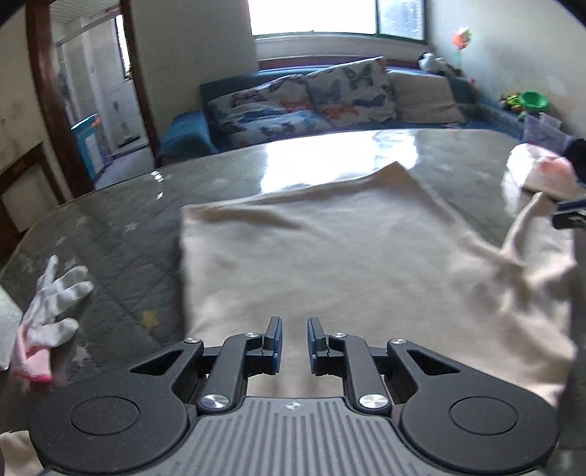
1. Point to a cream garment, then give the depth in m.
(330, 264), 0.23 meters
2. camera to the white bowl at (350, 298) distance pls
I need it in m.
I'd need a view that shows the white bowl, and this one doesn't.
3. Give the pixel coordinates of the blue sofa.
(190, 132)
